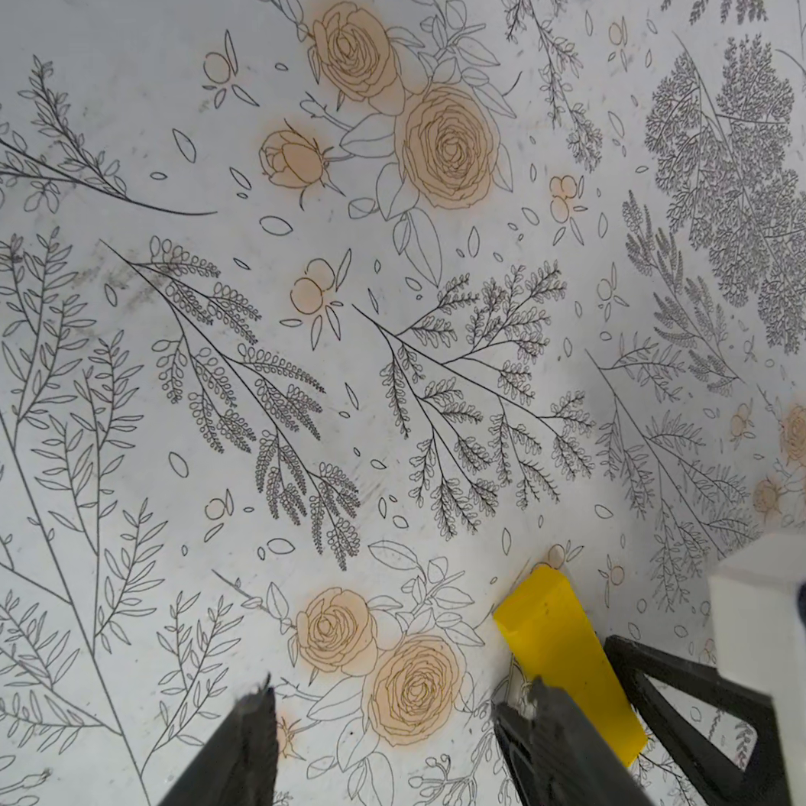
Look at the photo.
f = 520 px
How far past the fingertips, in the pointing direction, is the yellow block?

Still 7.9 cm.

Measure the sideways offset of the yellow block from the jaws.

Looks like 5.6 cm to the right.

